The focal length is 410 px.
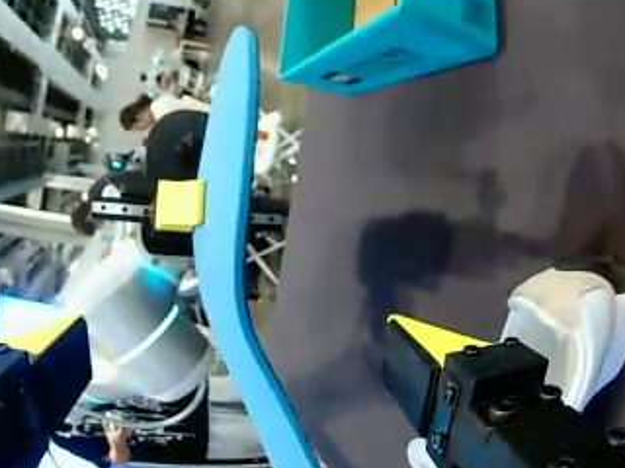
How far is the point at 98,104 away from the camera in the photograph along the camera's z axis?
627.5cm

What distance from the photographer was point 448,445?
8.2cm

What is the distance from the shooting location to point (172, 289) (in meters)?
0.45

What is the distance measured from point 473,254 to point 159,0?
7576mm

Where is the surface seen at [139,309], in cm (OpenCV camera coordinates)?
(-18.1, 8.5, 41.0)

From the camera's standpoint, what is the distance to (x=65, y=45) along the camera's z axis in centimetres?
582.5

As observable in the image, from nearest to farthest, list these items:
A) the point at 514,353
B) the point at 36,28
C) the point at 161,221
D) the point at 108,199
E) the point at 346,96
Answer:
the point at 514,353 → the point at 161,221 → the point at 108,199 → the point at 346,96 → the point at 36,28

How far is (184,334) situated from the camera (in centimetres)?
44.1

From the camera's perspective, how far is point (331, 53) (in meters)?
0.49

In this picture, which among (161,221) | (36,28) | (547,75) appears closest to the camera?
(161,221)

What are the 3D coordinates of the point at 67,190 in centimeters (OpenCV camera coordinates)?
(-424.9, -67.4, 624.8)

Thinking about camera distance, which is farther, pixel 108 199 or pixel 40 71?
pixel 40 71

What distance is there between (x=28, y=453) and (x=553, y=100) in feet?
1.42

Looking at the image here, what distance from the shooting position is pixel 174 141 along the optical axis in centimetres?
29.1

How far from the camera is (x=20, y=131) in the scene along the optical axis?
18.779ft

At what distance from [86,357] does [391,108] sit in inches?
22.58

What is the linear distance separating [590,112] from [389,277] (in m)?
0.36

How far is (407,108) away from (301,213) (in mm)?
402

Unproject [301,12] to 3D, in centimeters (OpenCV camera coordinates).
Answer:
(-0.8, -39.2, 65.9)

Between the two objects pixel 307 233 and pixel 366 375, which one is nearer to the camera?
pixel 366 375

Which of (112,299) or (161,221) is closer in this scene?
(161,221)

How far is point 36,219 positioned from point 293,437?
6469mm

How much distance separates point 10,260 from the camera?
18.255 feet
